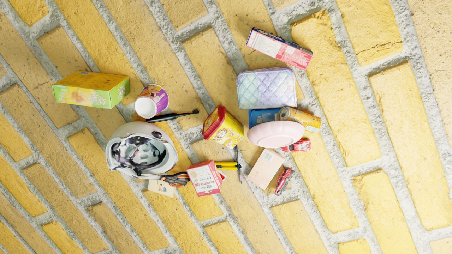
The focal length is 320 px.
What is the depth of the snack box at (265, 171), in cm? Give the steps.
Edges: (276, 151), (254, 184)
Real span across the line of sight ≈ 14.7 cm
Apparent span = √((276 - 254)² + (184 - 151)²) = 40 px
Depth = focal length · real span / apparent span = 320 · 14.7 / 40 = 117.6 cm
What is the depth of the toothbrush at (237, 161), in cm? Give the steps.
Edges: (235, 146), (241, 183)
Real span across the line of sight ≈ 14.7 cm
Apparent span = √((241 - 235)² + (183 - 146)²) = 37 px
Depth = focal length · real span / apparent span = 320 · 14.7 / 37 = 127.1 cm
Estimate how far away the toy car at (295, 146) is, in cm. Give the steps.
Edges: (281, 148), (310, 146)
Real span across the line of sight ≈ 10.6 cm
Apparent span = √((310 - 281)² + (148 - 146)²) = 29 px
Depth = focal length · real span / apparent span = 320 · 10.6 / 29 = 117.0 cm
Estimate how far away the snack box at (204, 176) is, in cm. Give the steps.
Edges: (198, 162), (213, 194)
Real span across the line of sight ≈ 13.6 cm
Apparent span = √((213 - 198)² + (194 - 162)²) = 35 px
Depth = focal length · real span / apparent span = 320 · 13.6 / 35 = 124.3 cm
